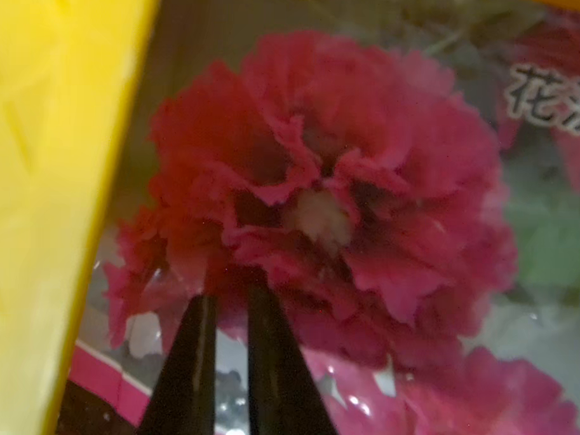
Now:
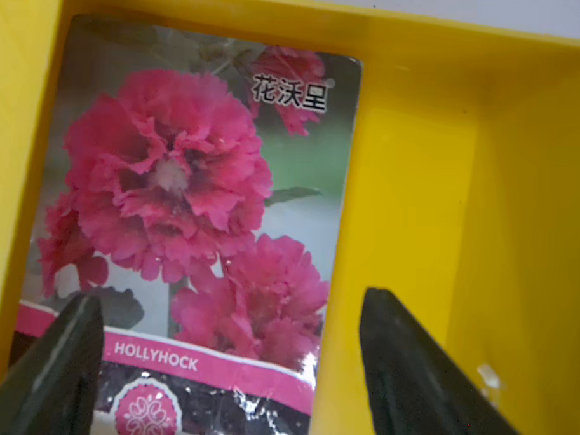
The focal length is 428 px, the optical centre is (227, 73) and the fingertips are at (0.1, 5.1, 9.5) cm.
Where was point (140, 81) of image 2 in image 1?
[284, 49]
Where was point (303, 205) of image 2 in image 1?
out of view
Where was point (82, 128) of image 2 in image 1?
[180, 114]
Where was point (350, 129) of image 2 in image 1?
out of view
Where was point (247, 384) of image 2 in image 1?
out of view
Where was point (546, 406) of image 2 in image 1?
out of view
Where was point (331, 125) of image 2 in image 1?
out of view
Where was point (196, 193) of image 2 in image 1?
[364, 255]
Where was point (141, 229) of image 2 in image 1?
[264, 288]
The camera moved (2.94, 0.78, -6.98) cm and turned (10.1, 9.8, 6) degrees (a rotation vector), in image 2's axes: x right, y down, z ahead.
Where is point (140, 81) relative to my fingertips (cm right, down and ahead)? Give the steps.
Match in image 1: (284, 49)
Lens distortion: small
Corrected for the turn = (284, 49) rotated by (-10.1, -9.8, -6) degrees = (212, 123)
Shift in x = 212 - 140 = 72 px
Pixels from centre = 212 - 227 = -15 px
Depth = (focal length * move right - pixels from centre * move ahead) / shift = (428 * 2.94 - (-15) * (-6.98)) / 72 = (1258.32 - 104.7) / 72 = 1153.62 / 72 = 16.0 cm
Right of the camera = (x - centre x) * depth / focal length = (140 - 227) * 16.0 / 428 = -3.3 cm
Down from the camera = (y - centre y) * depth / focal length = (81 - 73) * 16.0 / 428 = 0.3 cm
Offset = (right, down, depth) - fingertips = (-3.3, 0.3, 16.0) - (0.1, 5.1, 9.5) = (-3.4, -4.8, 6.5) cm
Between the fingers? no
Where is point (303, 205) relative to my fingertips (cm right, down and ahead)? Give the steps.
Match in image 1: out of view, so can't triangulate
Depth ≈ 15.2 cm
Right of the camera ≈ 2.7 cm
Down from the camera ≈ 4.4 cm
Offset = (right, down, depth) - fingertips = (2.7, 4.4, 15.2) - (0.1, 5.1, 9.5) = (2.6, -0.7, 5.7) cm
Between the fingers? no
